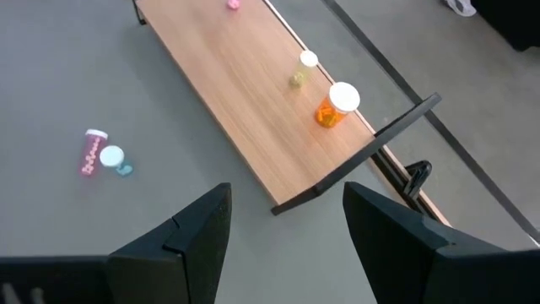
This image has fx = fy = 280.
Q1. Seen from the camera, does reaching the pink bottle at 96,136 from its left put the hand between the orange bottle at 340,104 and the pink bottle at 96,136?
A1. no

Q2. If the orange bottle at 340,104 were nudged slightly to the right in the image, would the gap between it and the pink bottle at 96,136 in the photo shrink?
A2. no

